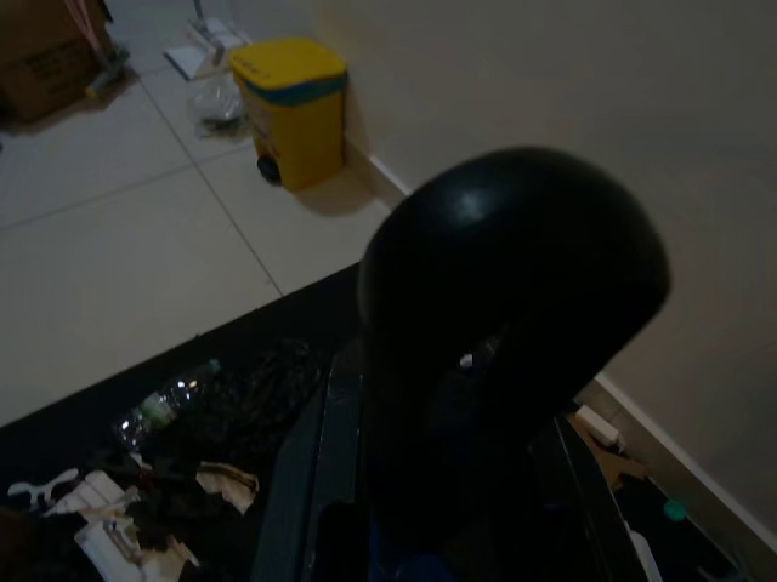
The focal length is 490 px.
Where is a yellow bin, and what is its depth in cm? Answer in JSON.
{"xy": [288, 109], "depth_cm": 105.1}
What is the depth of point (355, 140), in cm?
119.8
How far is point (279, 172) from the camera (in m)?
1.211
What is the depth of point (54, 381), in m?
0.872
